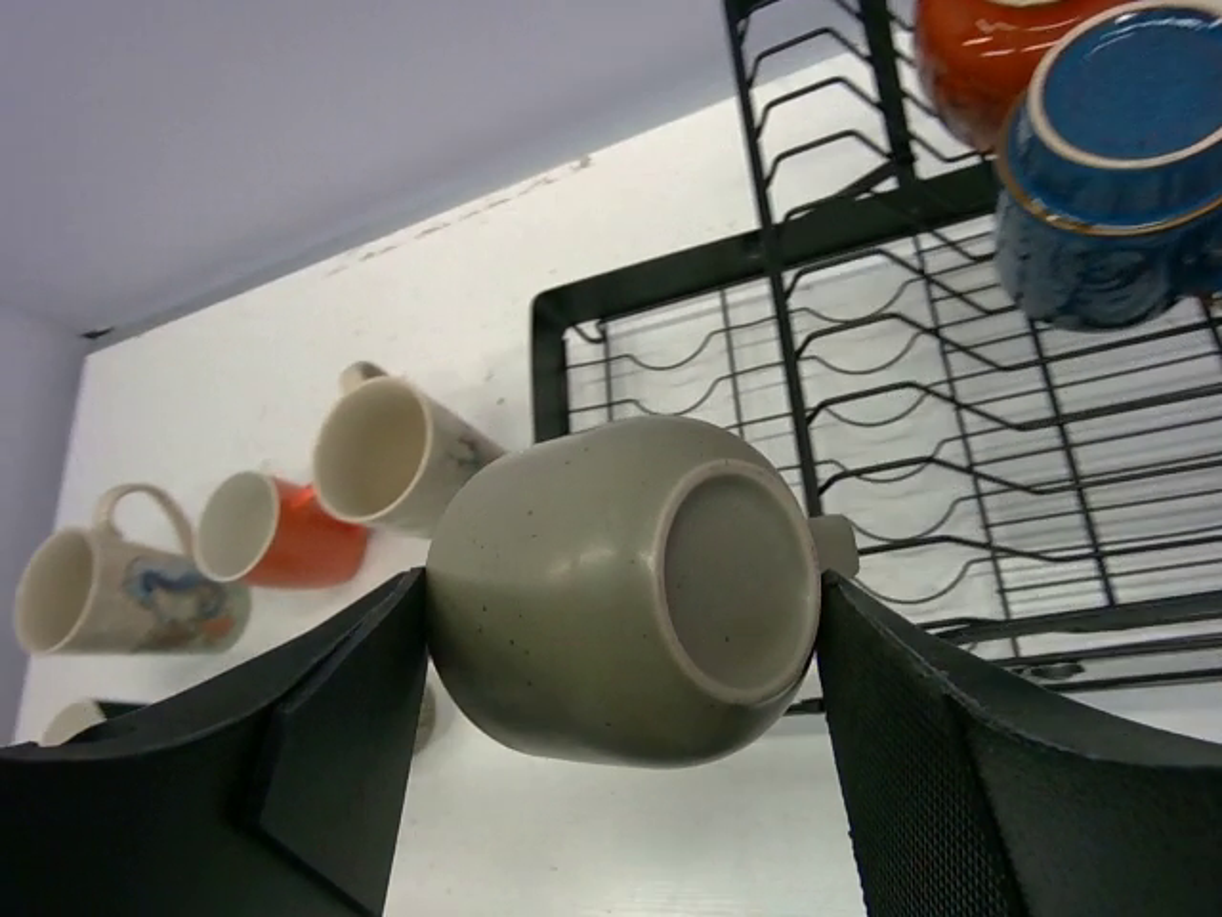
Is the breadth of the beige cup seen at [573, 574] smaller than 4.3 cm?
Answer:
No
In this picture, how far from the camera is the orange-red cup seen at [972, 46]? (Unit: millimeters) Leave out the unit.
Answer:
236
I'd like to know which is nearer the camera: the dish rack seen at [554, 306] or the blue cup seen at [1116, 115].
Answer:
blue cup
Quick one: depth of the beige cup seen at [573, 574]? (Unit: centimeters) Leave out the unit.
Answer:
10.9
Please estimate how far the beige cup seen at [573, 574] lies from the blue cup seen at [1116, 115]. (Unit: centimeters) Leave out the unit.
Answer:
18.2
